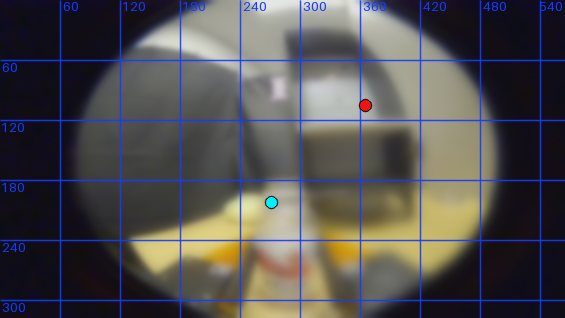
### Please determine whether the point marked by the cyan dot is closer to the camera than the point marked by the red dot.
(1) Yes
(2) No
(1) Yes

